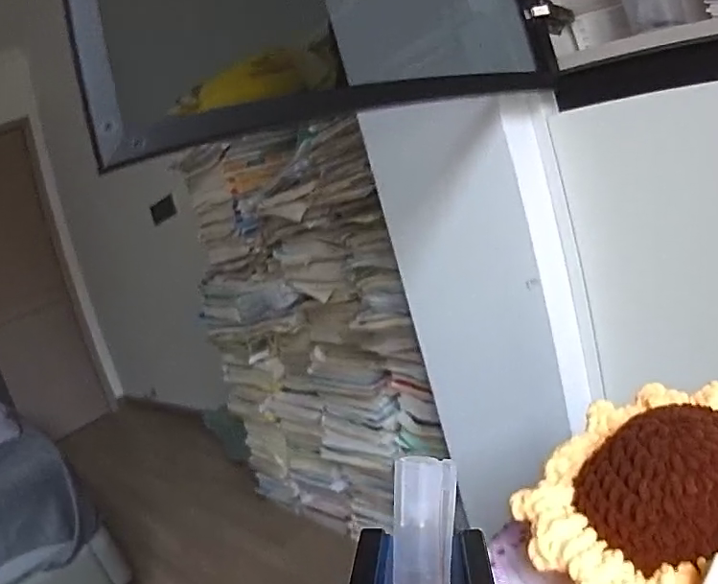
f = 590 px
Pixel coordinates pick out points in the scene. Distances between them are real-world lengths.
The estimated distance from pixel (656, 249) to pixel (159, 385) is 287 centimetres.
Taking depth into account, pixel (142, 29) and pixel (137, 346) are 297 centimetres apart.
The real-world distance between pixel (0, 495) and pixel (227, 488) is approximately 86 centimetres.
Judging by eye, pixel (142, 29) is 38 centimetres from the camera.
